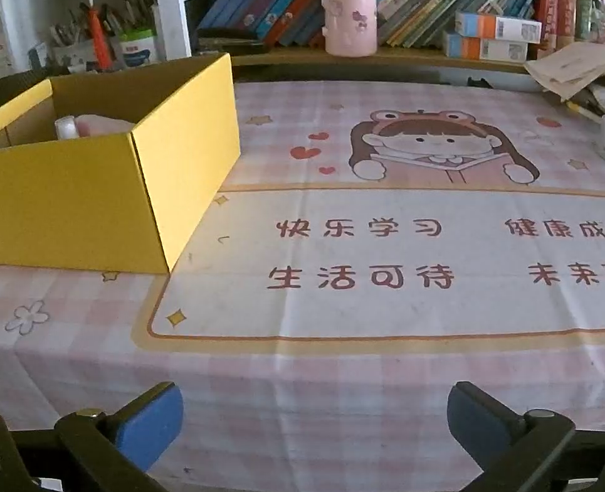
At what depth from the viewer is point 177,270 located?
35.7 cm

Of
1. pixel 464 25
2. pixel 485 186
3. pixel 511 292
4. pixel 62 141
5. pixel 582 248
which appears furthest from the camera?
pixel 464 25

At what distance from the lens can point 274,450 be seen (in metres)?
0.306

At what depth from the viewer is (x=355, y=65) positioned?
799 mm

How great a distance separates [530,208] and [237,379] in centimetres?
30.9

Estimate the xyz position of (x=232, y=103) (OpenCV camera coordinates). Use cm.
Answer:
(-7.3, -15.0, 47.6)

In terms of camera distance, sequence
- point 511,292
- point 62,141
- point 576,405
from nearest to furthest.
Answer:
point 576,405 → point 62,141 → point 511,292

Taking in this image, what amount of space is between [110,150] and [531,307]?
1.014 feet

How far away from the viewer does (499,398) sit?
0.845 feet

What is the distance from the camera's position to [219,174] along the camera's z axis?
1.484 feet

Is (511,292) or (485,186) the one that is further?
(485,186)

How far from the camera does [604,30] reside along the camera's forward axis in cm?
64.2

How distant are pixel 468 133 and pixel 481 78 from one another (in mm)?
334

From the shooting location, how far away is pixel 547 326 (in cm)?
28.7

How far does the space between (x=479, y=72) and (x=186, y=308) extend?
0.713 metres

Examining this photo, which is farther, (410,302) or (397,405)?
(410,302)

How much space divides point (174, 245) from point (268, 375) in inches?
5.55

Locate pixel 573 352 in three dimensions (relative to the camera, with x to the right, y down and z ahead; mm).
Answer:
(178, 68, 265)

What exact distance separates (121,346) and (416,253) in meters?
0.229

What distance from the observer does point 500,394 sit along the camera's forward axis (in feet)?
0.841

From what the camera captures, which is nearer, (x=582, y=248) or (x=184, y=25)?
(x=582, y=248)

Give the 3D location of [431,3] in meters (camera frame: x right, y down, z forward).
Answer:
(0.221, -0.427, 0.721)

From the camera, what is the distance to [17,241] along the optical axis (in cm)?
35.7
